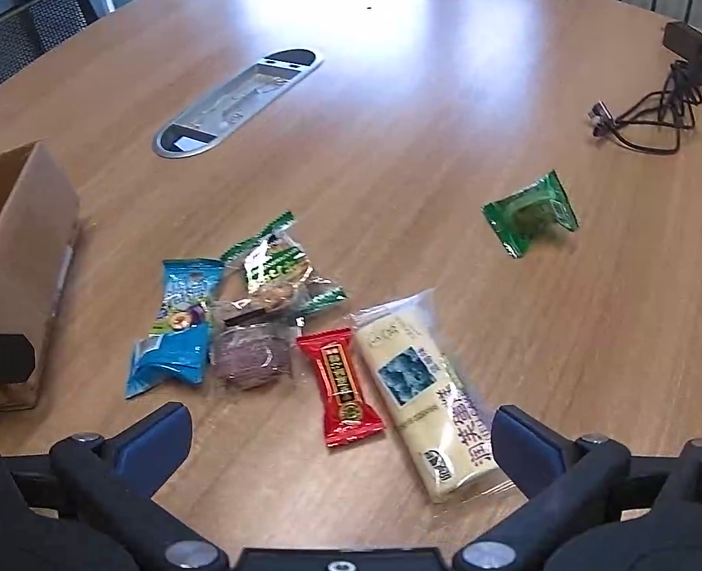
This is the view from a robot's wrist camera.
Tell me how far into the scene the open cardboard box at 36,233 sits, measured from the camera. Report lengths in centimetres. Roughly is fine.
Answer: 33 centimetres or so.
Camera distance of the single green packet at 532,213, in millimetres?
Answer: Estimated at 352 millimetres.
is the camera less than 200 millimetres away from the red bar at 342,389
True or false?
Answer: False
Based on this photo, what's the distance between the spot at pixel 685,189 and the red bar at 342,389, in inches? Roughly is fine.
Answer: Just about 14 inches.
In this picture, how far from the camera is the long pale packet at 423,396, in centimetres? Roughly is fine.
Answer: 27 centimetres or so.
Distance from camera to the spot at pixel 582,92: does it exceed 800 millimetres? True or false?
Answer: False
